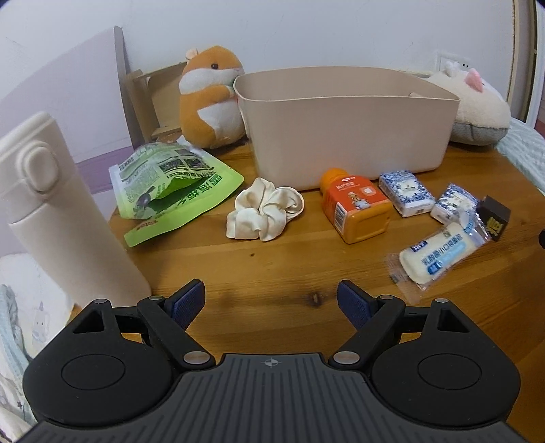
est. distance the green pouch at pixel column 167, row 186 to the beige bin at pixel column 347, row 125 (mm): 212
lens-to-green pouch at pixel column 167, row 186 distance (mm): 280
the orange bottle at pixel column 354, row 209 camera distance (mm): 214
